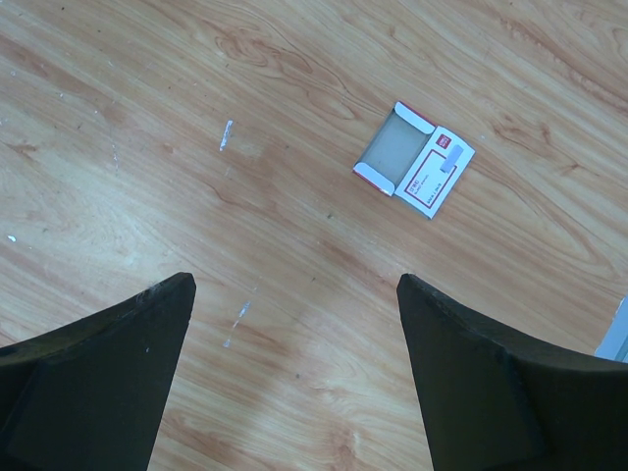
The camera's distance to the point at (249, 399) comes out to 12.4 inches.
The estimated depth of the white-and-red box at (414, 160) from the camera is 12.5 inches.
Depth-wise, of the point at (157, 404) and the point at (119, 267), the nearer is the point at (157, 404).
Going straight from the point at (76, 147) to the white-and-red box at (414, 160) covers 10.8 inches.
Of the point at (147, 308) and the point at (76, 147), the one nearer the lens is the point at (147, 308).
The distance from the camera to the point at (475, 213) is 12.9 inches.
